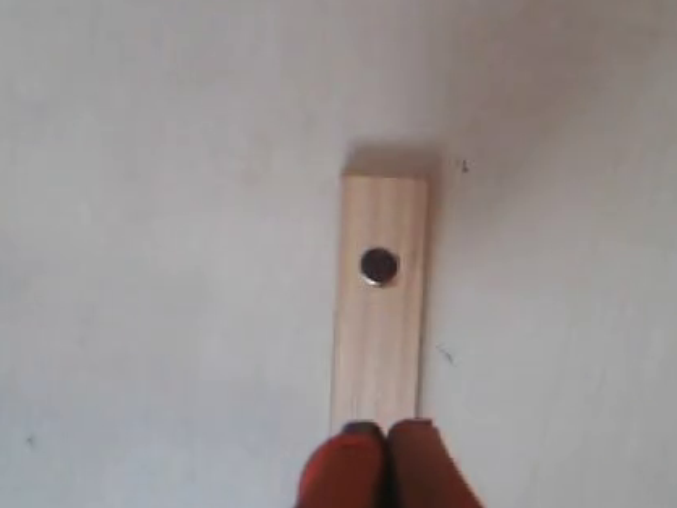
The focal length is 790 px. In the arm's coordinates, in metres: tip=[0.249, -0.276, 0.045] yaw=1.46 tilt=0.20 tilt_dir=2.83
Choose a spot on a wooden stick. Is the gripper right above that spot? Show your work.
Wooden stick: at (378, 322)
Where the gripper would land: (379, 380)
Error right in the image ≈ 0.000 m
Error up in the image ≈ 0.012 m
Image right, in the arm's axes = (cos(yaw), sin(yaw)) = (cos(1.46), sin(1.46)) = (0.111, 0.994)
Image up, in the arm's axes = (-sin(yaw), cos(yaw)) = (-0.994, 0.111)
Move = error right * image right + error up * image up = 0.000 * (0.111, 0.994) + 0.012 * (-0.994, 0.111) = (-0.012, 0.001) m
New position = tip + move = (0.249, -0.276) + (-0.012, 0.001) = (0.237, -0.275) m
Length of the move = sqrt((-0.012)^2 + 0.001^2) = 0.012 m
Lined up (within 0.02 m)? 0.012 < 0.02, so yes
